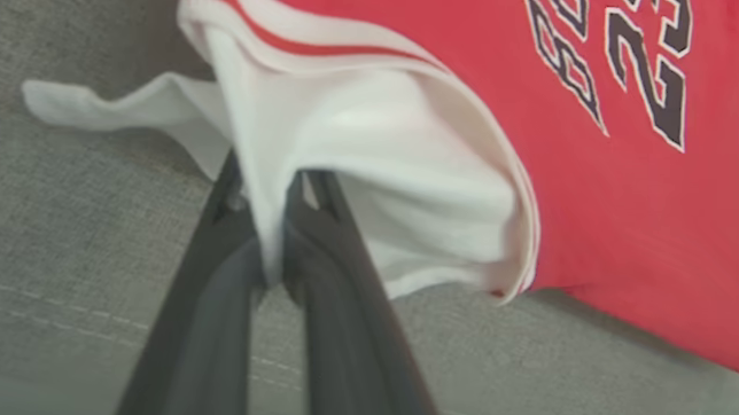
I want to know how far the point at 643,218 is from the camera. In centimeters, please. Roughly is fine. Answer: 30 centimeters.
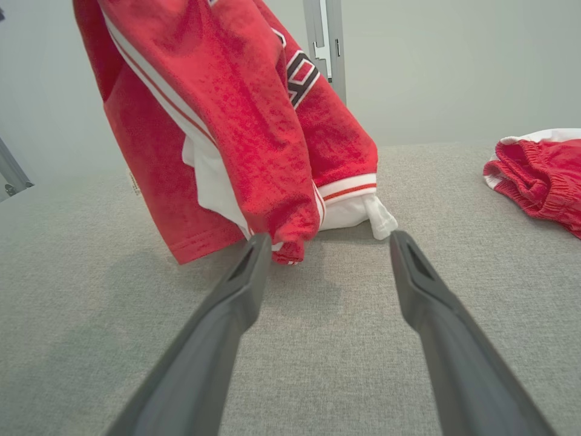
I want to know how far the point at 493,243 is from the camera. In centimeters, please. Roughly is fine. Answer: 25 centimeters.
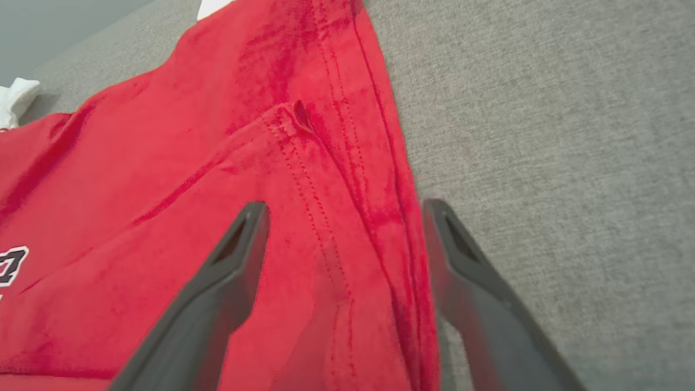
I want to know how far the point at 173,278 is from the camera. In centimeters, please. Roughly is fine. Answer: 16 centimeters.
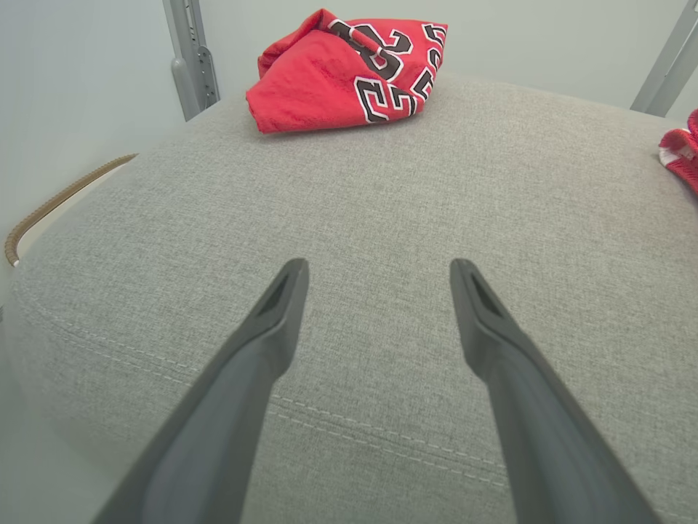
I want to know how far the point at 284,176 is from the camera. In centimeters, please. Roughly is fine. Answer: 27 centimeters.
